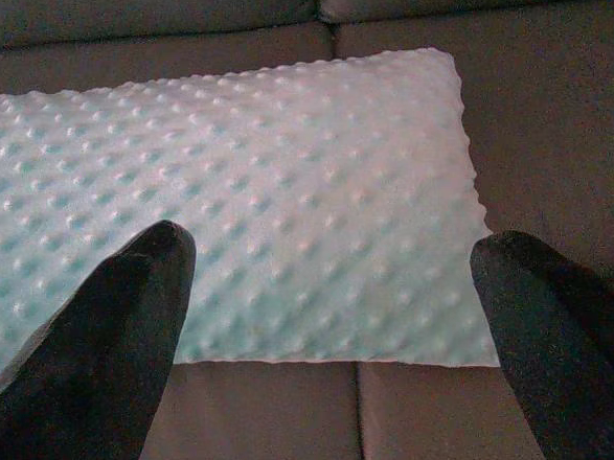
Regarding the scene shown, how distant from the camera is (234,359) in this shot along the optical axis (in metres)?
0.239

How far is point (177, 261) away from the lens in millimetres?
88

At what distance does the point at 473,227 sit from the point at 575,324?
0.549ft

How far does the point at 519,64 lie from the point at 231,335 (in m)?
0.367

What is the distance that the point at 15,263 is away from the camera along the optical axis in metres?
0.229

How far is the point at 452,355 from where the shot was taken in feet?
0.764

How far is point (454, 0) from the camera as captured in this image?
1.431ft

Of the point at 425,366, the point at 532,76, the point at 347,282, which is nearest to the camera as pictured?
the point at 347,282

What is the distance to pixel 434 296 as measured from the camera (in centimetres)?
21.8

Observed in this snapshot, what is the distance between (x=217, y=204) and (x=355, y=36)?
12.41 inches

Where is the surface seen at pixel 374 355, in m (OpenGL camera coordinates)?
(0.037, -0.069, -0.232)

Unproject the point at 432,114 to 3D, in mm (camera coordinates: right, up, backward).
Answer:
(76, 70, -257)

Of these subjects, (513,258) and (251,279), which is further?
(251,279)

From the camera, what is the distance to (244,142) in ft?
0.793

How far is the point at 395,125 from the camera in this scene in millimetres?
246

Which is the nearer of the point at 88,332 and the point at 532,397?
the point at 88,332

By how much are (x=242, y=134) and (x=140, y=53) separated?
0.285 metres

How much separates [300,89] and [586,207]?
0.239 metres

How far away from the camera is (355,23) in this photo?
466 mm

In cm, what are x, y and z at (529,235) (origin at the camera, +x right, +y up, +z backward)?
(5.0, -0.1, -9.7)

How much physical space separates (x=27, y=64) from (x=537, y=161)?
1.714ft

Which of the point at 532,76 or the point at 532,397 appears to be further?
the point at 532,76

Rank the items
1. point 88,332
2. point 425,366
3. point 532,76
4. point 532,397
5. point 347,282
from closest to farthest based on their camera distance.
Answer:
1. point 88,332
2. point 532,397
3. point 347,282
4. point 425,366
5. point 532,76
